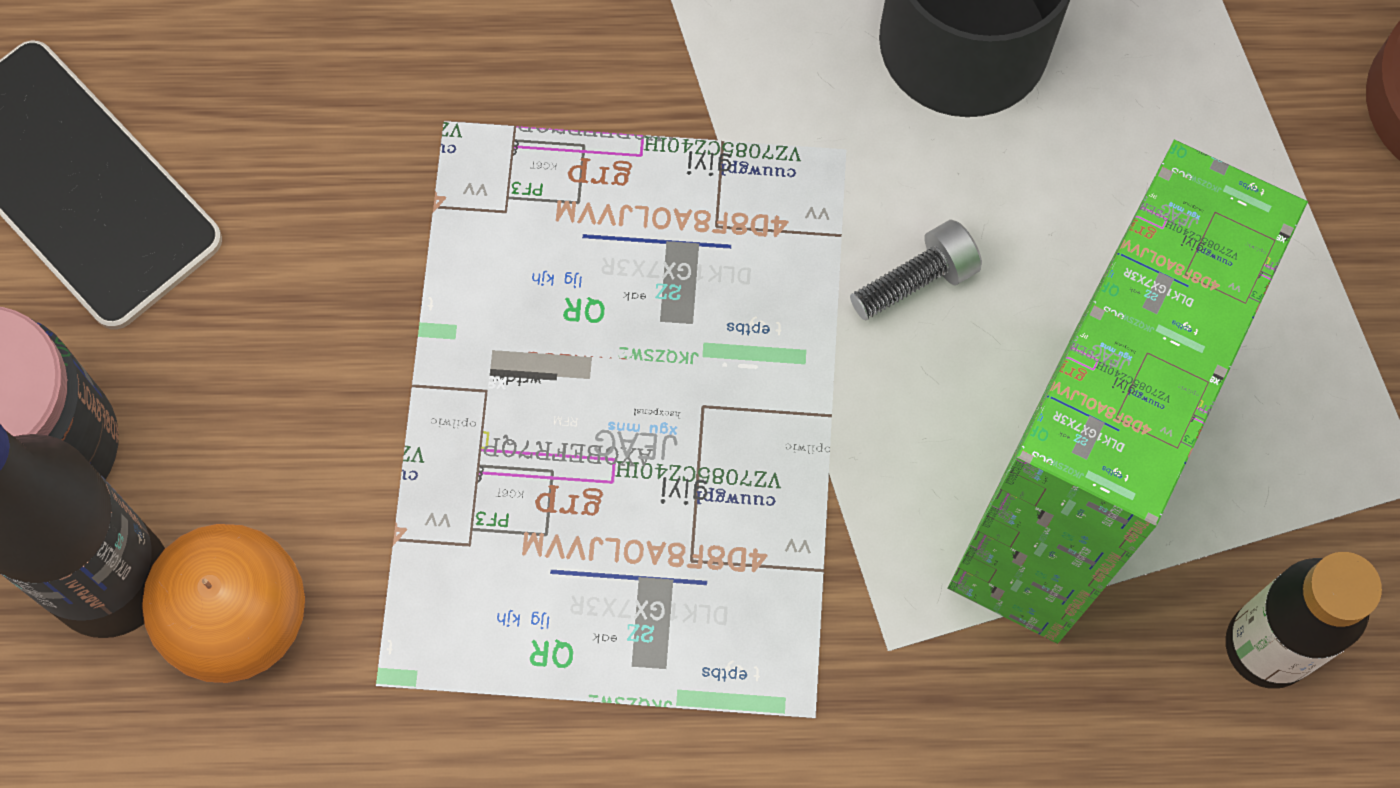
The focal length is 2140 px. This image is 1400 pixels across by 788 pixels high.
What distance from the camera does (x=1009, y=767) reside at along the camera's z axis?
101.3cm

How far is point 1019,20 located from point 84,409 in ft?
1.699

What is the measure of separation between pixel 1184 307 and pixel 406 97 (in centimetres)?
45.7

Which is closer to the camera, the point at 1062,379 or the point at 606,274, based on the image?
the point at 1062,379

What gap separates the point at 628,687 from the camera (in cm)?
102.1

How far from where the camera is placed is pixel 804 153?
111.0 centimetres

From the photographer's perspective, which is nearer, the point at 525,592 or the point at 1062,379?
the point at 1062,379

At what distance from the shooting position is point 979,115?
1.116 metres

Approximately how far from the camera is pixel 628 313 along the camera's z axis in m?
1.081

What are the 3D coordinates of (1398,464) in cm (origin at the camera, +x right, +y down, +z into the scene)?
(34.7, 3.5, 106.1)

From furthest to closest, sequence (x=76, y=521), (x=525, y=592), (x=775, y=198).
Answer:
(x=775, y=198) > (x=525, y=592) > (x=76, y=521)

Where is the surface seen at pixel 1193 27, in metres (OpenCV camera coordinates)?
(0.262, -0.195, 1.136)

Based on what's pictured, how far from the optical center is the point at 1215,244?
854 millimetres

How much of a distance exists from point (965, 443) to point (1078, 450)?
9.28 inches

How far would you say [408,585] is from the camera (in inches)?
40.76

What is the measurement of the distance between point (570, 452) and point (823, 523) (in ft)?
0.425

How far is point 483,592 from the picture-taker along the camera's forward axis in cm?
103.5
